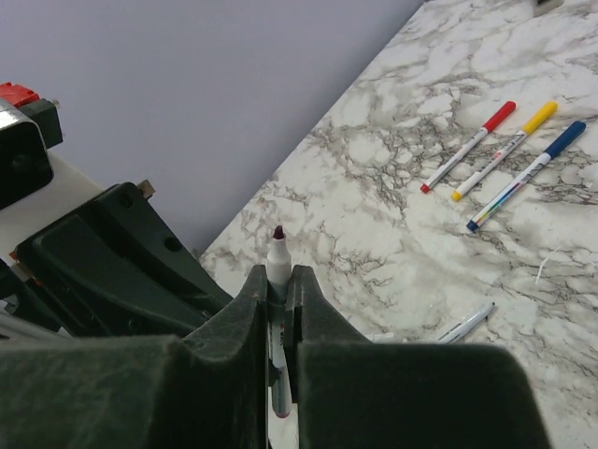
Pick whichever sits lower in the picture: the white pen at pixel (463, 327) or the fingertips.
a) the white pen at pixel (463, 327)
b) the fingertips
a) the white pen at pixel (463, 327)
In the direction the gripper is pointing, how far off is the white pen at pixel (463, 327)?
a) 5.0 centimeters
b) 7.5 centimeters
a) 5.0 centimeters
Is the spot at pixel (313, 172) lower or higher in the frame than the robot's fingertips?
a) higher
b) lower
a) higher
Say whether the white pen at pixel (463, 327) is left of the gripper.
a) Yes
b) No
b) No
